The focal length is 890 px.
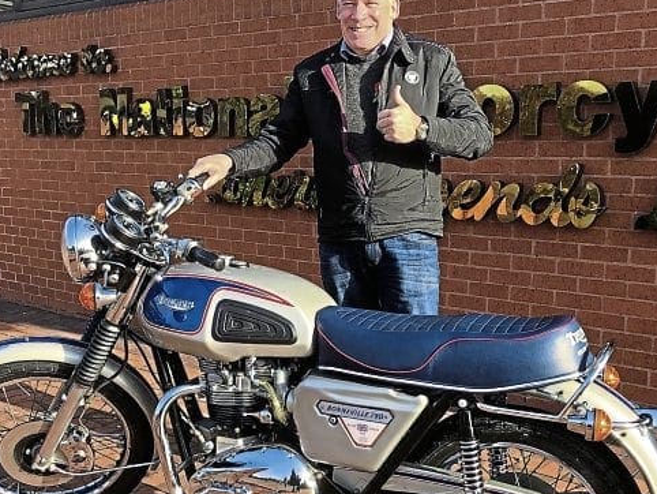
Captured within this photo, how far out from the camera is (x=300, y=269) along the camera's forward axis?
229 inches

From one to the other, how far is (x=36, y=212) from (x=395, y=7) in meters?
5.32

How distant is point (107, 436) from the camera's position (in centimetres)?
321

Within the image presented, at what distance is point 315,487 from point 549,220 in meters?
2.45

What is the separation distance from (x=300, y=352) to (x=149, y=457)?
929 mm

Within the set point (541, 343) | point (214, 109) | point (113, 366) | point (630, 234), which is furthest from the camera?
point (214, 109)

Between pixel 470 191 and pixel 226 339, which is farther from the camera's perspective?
pixel 470 191

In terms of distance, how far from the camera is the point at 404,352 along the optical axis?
8.10 feet

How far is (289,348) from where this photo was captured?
2.67m

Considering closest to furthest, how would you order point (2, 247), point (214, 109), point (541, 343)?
point (541, 343) < point (214, 109) < point (2, 247)

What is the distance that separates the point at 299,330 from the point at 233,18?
12.6 ft

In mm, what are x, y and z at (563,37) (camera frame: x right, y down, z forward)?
(1185, -1051, 4497)

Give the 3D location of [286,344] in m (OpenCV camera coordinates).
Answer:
(-0.13, 0.30, 2.67)

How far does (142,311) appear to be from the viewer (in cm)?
289

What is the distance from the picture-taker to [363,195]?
3092mm

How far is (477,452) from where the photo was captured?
8.15 ft

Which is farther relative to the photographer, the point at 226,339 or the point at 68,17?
the point at 68,17

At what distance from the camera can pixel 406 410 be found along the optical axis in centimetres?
247

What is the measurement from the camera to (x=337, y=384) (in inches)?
101

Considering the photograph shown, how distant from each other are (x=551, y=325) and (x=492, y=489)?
506mm

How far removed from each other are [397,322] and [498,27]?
2.65 metres

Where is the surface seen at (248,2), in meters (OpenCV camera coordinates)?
(-0.52, -1.60, 5.93)

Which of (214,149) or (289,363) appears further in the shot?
(214,149)
